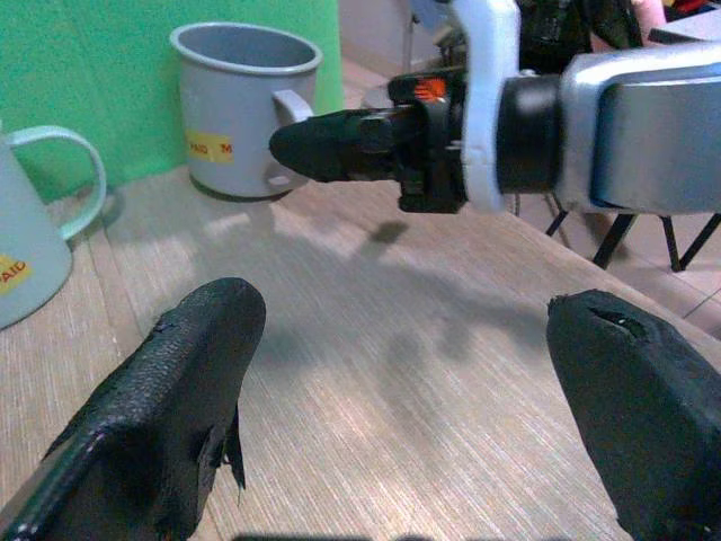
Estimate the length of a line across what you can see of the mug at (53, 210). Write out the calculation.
Actual span ≈ 8.3 cm
Edge pixels: (53, 126), (53, 294)
Span in the image = 294 − 126 = 168 px
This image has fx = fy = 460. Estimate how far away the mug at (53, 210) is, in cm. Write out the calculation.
Depth = focal length × actual span ÷ span in the image = 460 × 8.3 ÷ 168 = 22.7 cm
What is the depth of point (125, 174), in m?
0.31
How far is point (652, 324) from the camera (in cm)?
7.7
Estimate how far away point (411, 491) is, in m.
0.17
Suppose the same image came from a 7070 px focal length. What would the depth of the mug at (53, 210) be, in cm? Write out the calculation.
Depth = focal length × actual span ÷ span in the image = 7070 × 8.3 ÷ 168 = 349.3 cm
